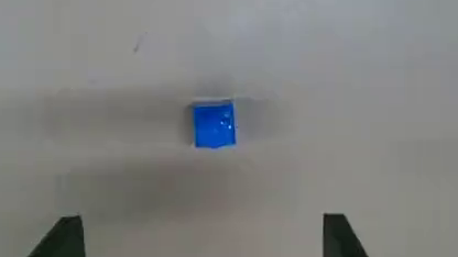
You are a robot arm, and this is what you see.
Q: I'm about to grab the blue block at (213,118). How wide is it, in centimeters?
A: 3.0 centimeters
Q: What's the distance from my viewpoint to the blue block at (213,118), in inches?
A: 12.6 inches
